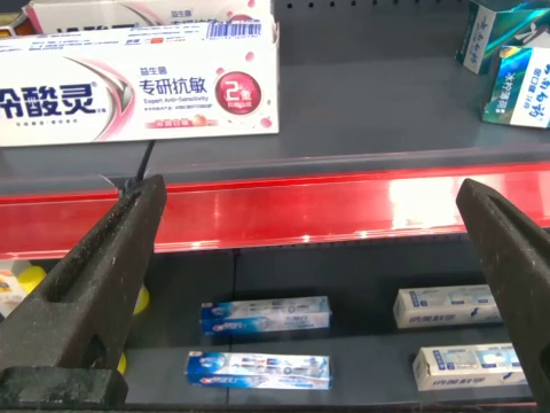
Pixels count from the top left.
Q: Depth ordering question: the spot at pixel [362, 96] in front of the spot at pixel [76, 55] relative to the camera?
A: No.
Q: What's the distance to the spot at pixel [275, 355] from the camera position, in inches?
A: Approx. 23 inches.
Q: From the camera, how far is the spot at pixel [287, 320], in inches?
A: Approx. 23 inches.
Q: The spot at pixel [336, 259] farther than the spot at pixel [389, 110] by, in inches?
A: Approx. 17 inches.
